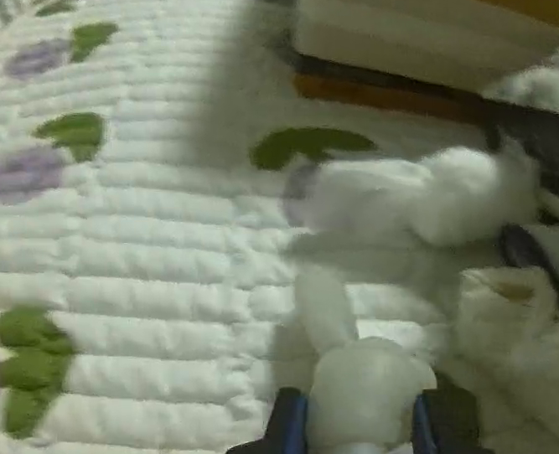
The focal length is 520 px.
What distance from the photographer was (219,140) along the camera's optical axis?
218mm

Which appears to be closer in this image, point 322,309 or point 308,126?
point 322,309

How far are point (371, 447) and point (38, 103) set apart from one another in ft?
0.75

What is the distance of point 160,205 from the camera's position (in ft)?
0.63

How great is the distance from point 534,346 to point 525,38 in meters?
0.14

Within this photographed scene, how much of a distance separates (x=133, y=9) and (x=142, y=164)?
153 millimetres

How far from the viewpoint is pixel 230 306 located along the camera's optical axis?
0.17m

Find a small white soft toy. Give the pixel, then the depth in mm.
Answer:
(354, 399), 108 mm

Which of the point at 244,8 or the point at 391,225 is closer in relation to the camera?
the point at 391,225

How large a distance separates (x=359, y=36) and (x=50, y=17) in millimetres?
219

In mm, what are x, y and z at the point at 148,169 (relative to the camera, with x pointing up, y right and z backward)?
(24, -53, -204)

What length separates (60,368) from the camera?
146mm

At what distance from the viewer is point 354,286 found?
169mm

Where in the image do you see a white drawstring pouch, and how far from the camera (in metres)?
[547,365], 0.118 metres

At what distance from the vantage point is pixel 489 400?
0.14 meters

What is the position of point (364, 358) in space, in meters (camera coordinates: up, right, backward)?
(-0.031, 0.020, -0.117)

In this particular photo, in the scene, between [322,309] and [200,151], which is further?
[200,151]

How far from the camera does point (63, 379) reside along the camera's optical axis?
0.14 metres

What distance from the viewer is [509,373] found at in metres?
0.13
